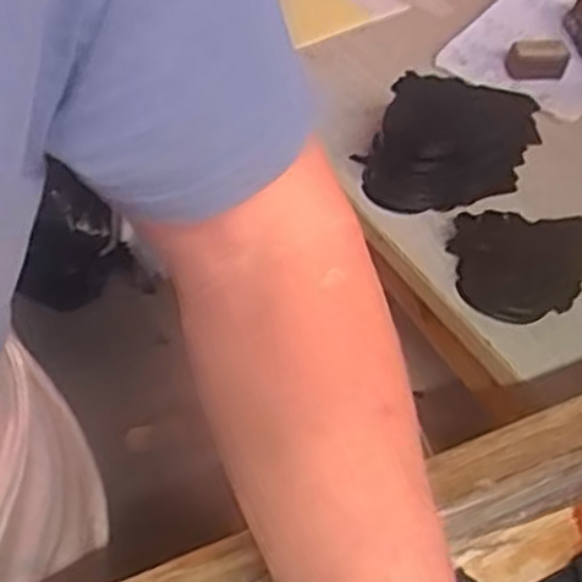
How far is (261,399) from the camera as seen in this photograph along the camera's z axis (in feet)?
1.028

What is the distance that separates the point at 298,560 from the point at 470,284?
506mm

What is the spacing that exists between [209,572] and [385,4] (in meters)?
0.968

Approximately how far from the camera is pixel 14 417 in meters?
0.417

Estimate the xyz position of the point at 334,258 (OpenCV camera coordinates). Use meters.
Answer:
(0.017, -0.013, 0.329)

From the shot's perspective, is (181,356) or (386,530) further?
(181,356)

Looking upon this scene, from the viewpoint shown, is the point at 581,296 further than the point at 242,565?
Yes

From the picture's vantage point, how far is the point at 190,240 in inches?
13.31

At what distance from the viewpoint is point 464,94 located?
0.846 m

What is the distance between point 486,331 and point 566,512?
34.4 cm

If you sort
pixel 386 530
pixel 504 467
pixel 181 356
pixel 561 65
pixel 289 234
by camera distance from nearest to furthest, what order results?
1. pixel 386 530
2. pixel 289 234
3. pixel 504 467
4. pixel 561 65
5. pixel 181 356

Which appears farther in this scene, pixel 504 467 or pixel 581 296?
pixel 581 296

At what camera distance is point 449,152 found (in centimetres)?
78.3

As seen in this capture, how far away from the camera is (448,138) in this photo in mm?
786

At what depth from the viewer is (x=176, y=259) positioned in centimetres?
34.3

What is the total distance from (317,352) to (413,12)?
933 millimetres

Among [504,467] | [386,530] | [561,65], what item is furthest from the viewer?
[561,65]

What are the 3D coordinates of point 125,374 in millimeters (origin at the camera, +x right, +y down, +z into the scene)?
(-316, 160, 1543)

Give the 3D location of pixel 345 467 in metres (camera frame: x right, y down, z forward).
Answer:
(0.019, 0.062, 0.293)

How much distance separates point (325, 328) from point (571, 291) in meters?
0.491

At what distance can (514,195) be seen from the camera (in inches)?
33.91

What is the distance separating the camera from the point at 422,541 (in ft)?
0.929

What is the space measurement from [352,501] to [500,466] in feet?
0.411
